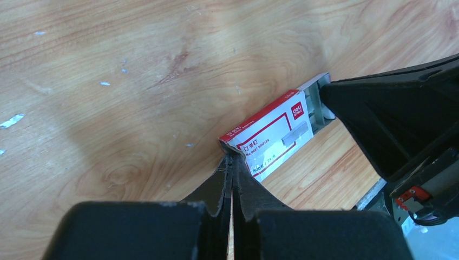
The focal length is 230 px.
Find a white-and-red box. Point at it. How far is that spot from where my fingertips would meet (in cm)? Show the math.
Where the fingertips would meet: pixel (231, 159), depth: about 14.9 cm
White-and-red box: pixel (271, 135), depth: about 15.5 cm
Ahead = object depth - fingertip depth = 15.5 - 14.9 = 0.6 cm
Right of the fingertips: about 2.7 cm
Down from the fingertips: about -1.5 cm
Straight-line distance = sqrt(ahead^2 + right^2 + down^2) = sqrt(0.6^2 + 2.7^2 + (-1.5)^2) = 3.1 cm
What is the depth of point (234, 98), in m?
0.148
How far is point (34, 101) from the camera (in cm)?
9.8
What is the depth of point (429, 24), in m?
0.261
